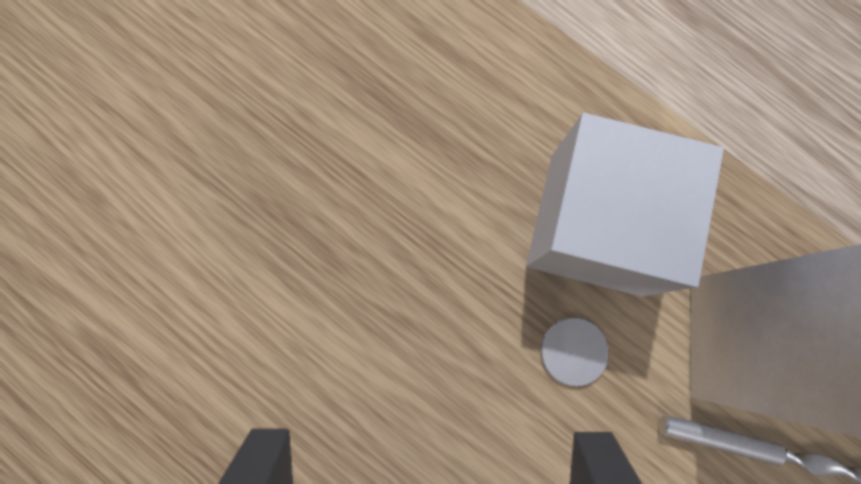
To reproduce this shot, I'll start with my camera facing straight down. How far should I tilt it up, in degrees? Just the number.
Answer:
9
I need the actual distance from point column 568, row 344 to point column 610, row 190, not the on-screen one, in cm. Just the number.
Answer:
5
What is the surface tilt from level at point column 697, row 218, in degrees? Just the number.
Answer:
0
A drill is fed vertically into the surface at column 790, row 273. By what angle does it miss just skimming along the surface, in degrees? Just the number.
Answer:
0
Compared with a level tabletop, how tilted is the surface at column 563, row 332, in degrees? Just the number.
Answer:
0
